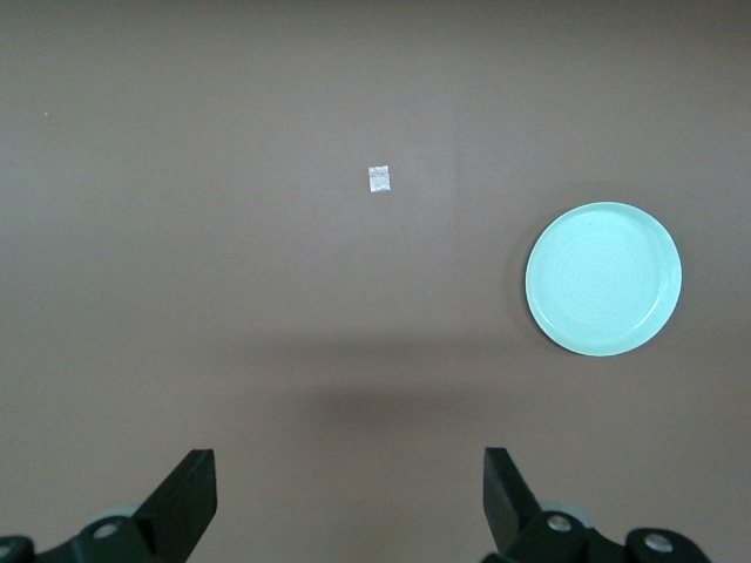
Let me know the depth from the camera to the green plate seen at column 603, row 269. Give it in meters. 0.544 m
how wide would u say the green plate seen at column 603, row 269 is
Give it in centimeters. 18.4 cm
